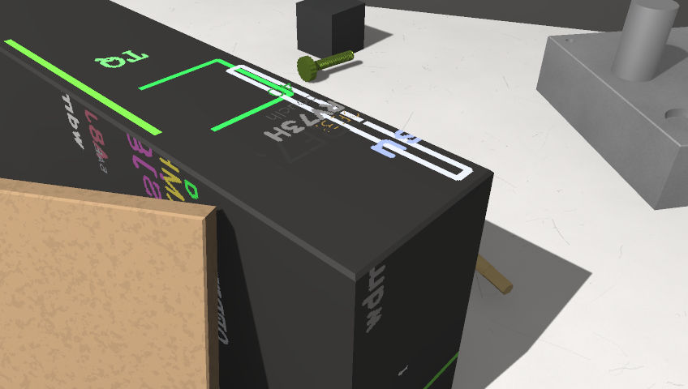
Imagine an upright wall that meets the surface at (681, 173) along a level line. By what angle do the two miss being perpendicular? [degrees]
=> 90
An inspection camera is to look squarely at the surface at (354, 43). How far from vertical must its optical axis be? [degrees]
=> 90
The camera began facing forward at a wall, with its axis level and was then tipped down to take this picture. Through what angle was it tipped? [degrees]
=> 37
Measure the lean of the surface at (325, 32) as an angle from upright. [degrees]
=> 0
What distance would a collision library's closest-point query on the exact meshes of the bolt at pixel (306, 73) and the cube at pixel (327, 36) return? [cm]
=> 0.6
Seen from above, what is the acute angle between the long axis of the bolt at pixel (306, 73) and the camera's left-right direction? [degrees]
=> 38
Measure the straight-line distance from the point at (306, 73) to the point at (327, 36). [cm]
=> 3.3
